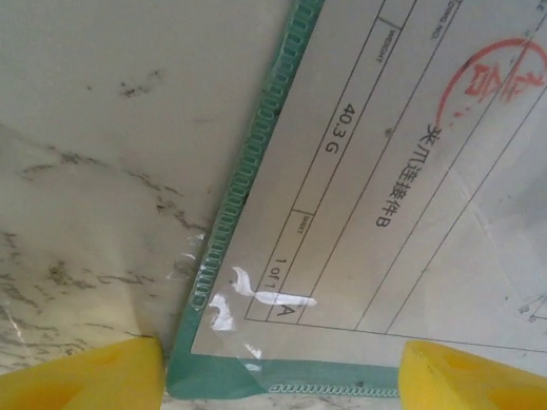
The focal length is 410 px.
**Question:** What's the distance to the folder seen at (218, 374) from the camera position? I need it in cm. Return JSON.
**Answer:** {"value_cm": 9.9}

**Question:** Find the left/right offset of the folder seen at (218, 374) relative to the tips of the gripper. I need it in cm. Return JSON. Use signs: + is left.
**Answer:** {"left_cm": 1.5}

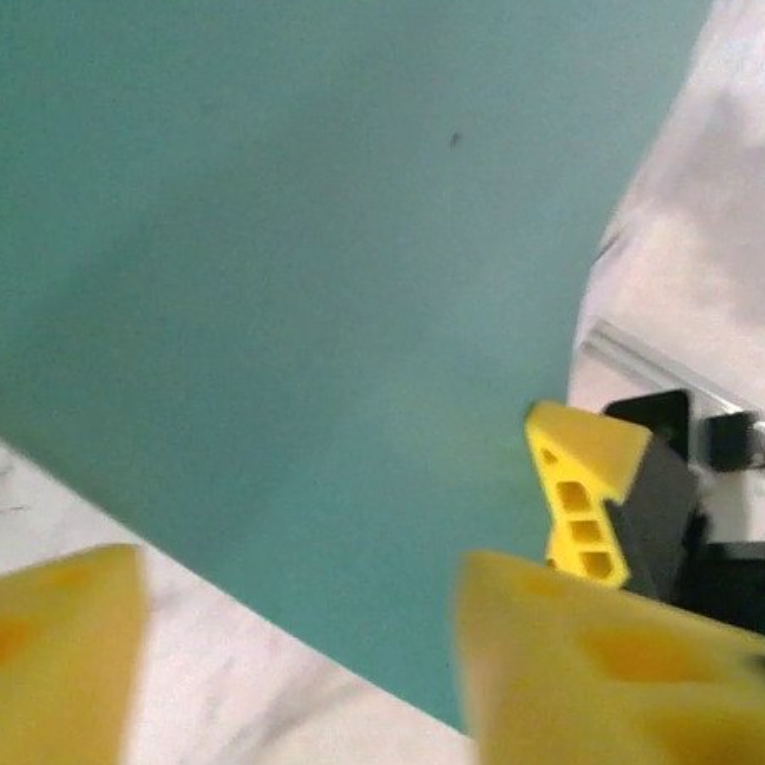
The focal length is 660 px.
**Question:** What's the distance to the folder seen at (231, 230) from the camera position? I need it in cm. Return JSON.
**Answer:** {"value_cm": 12.5}

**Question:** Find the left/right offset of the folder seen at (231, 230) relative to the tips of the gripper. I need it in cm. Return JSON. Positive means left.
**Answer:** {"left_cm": 1.4}

